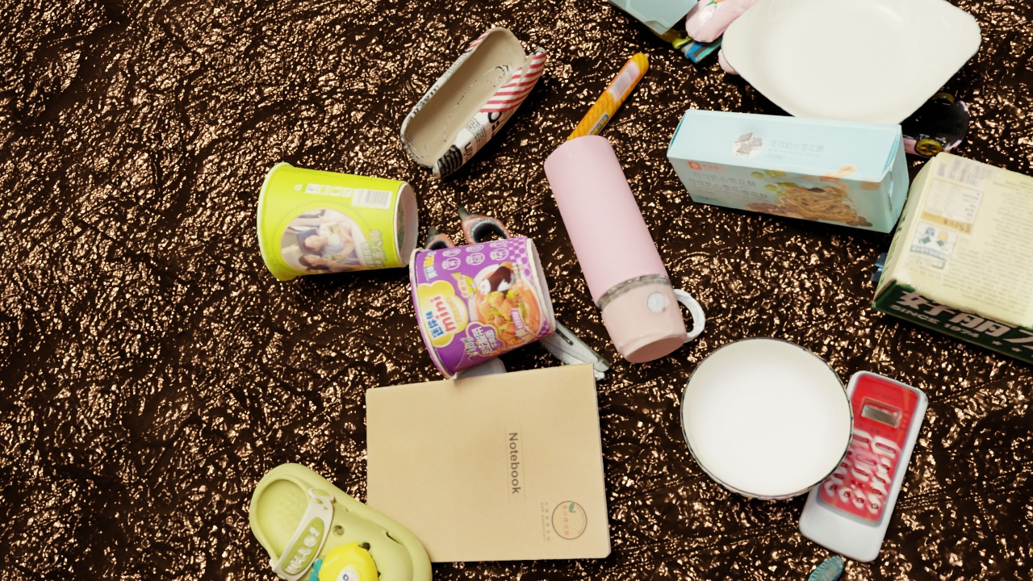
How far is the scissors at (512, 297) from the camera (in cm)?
66.8
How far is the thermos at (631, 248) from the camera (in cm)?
63.7
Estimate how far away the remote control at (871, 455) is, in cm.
54.6
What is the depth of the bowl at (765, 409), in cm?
55.1
